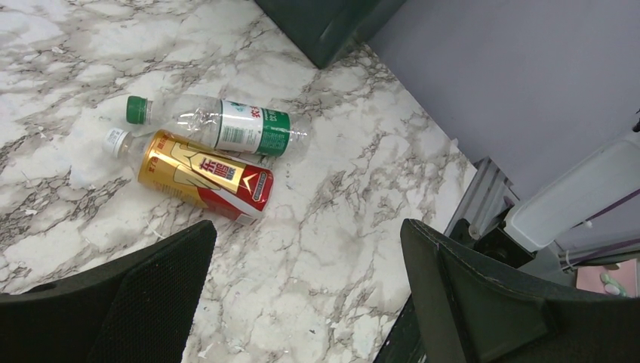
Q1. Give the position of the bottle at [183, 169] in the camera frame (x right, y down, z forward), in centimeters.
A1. [-15.0, -1.7, 34.8]

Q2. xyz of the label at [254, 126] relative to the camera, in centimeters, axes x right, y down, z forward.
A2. [-8.7, -7.5, 41.5]

